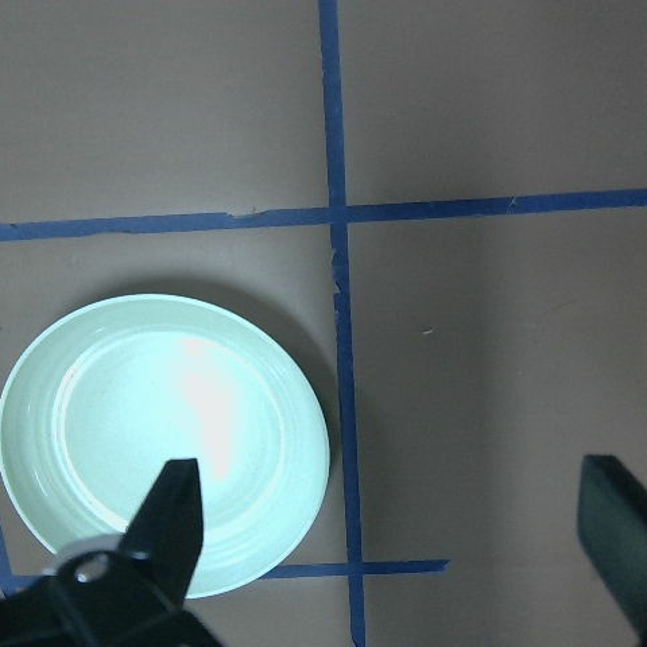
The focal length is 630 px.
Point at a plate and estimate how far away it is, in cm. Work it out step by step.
Pixel: (142, 380)
Opposite edges: (6, 386), (323, 491)
Size in pixels = √((323 - 6)² + (491 - 386)²) = 334 px
True size ≈ 19.5 cm
Depth = focal length × true size / size in pixels = 630 × 19.5 / 334 = 36.8 cm
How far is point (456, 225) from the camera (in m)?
0.363
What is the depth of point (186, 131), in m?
0.350
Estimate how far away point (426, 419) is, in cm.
39.4
